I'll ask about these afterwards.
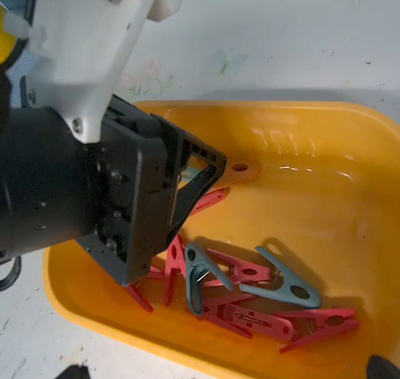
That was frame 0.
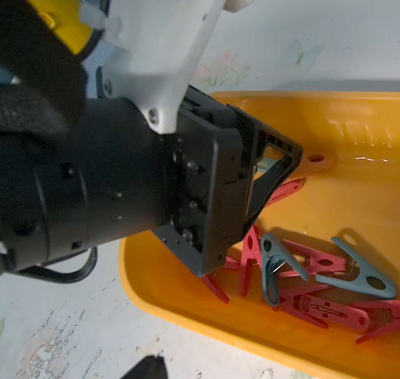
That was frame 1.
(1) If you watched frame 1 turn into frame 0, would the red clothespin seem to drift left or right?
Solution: left
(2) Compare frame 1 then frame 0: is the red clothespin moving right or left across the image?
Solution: left
